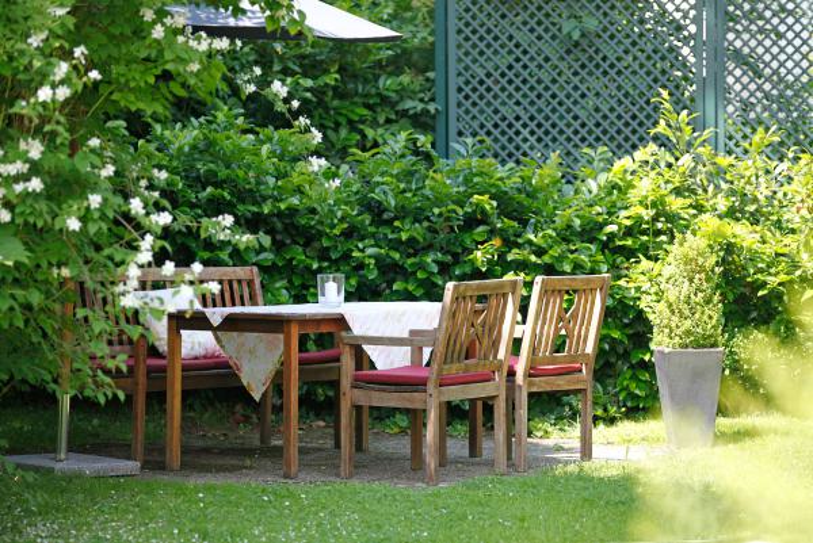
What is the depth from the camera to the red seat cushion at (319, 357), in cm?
1206.4
